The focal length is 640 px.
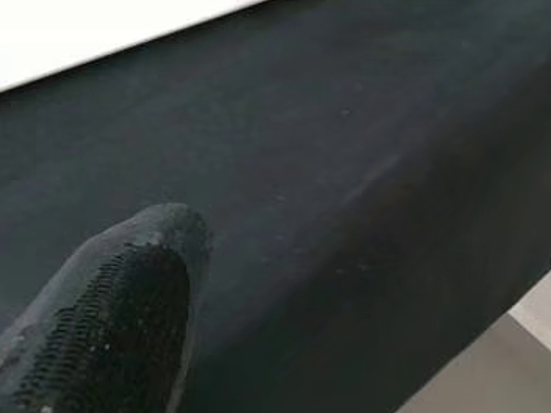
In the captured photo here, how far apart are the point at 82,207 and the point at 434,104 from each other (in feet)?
0.420

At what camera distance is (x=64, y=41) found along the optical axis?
0.835ft

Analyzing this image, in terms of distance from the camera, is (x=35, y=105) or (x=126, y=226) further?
(x=35, y=105)

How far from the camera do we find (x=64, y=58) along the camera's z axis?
25.7 centimetres

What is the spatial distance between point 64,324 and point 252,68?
19.4cm

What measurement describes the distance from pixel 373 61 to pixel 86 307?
196 mm

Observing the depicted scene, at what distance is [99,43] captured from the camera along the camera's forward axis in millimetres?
259

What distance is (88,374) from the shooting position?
0.069 meters

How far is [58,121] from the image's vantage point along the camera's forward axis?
0.245 m

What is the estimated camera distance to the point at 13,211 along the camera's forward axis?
22.1 cm

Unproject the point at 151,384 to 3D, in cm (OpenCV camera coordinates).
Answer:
(-1.5, 2.1, 8.1)

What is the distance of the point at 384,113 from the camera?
23.0cm

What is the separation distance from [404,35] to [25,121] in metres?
0.150

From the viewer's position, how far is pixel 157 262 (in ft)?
0.273

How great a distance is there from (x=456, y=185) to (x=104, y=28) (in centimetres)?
15.1

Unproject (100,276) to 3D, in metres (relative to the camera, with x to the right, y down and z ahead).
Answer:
(-0.020, 0.008, 0.077)

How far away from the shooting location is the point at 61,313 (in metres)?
0.073

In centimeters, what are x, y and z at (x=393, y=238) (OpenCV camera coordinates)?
(4.1, 1.1, 22.0)

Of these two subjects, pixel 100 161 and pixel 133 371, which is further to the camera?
pixel 100 161

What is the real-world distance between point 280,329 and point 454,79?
0.116 meters
